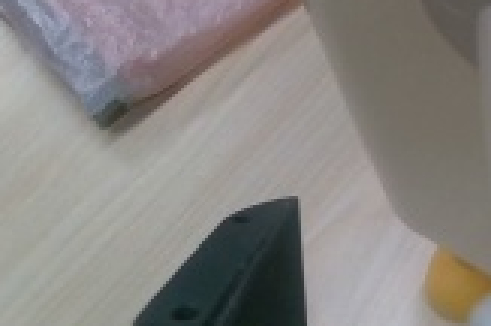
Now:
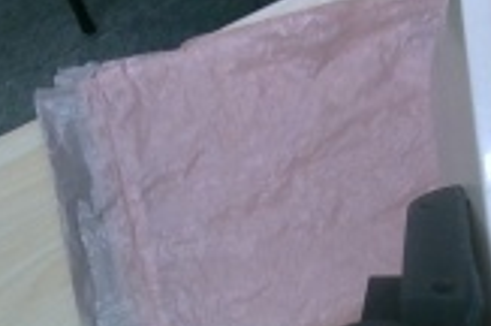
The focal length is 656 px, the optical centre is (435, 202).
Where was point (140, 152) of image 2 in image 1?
out of view
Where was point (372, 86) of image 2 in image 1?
out of view
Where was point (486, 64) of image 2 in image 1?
out of view
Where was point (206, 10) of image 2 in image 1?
hidden
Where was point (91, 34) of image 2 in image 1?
hidden
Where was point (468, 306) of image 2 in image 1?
on the gripper
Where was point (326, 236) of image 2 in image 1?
out of view
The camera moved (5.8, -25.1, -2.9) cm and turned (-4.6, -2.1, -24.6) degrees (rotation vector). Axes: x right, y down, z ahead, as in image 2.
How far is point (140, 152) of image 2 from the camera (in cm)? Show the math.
In image 1: out of view, so can't triangulate
Estimated depth ~ 42.1 cm
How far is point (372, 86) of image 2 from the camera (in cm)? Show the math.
In image 1: out of view, so can't triangulate
Estimated depth ~ 46.5 cm
